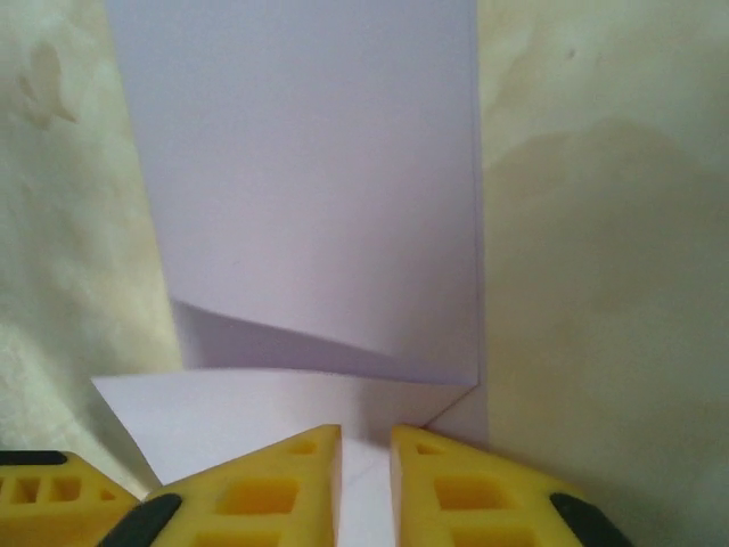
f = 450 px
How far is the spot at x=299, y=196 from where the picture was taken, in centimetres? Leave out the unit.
9.5

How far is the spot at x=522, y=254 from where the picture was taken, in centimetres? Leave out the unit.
7.0

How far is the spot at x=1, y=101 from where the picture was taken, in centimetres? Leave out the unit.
18.4

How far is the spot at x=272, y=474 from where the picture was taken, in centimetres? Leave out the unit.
7.1

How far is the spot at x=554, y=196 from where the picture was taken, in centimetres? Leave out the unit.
6.5

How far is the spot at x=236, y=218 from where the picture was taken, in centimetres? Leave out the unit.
11.0

